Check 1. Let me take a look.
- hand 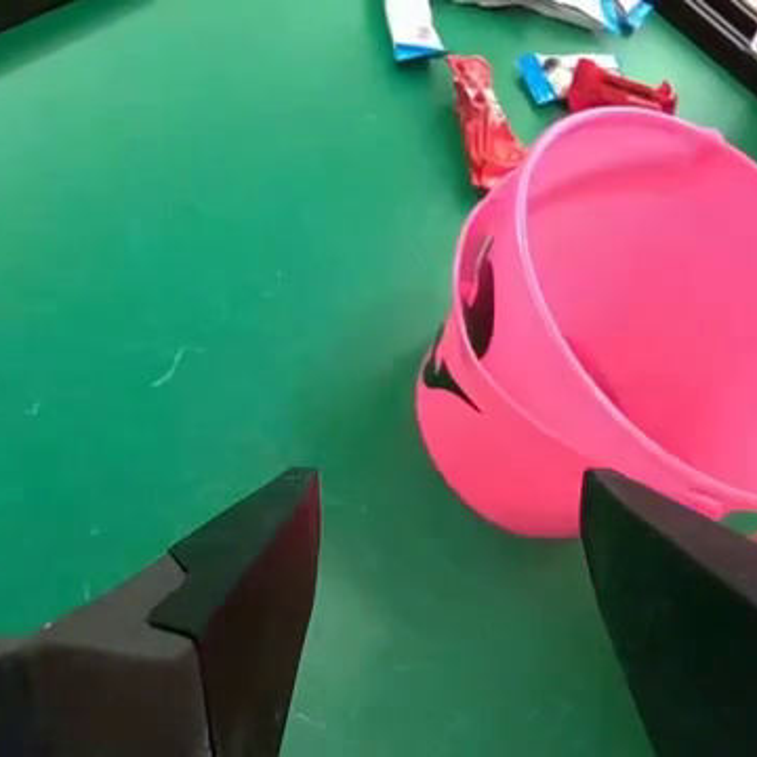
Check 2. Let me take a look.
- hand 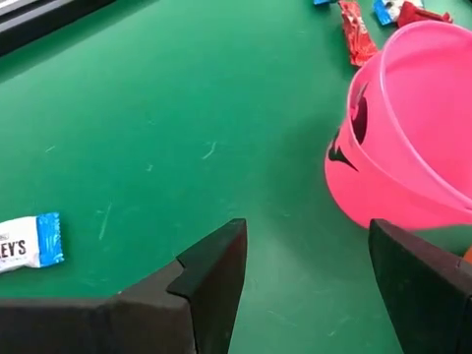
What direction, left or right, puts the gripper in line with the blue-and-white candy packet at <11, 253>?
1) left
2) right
1
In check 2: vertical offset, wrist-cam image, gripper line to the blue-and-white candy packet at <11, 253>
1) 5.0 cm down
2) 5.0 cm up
1
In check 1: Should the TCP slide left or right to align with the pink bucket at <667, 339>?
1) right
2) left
1
